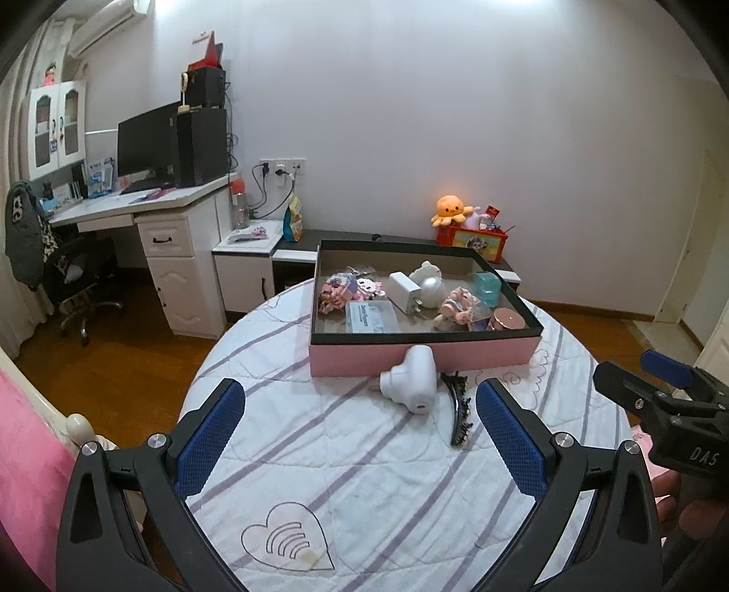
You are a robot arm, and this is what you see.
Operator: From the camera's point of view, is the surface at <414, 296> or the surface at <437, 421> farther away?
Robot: surface at <414, 296>
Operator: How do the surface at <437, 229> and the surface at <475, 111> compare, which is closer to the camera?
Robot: surface at <475, 111>
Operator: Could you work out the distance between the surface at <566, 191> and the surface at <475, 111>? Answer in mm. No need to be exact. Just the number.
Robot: 749
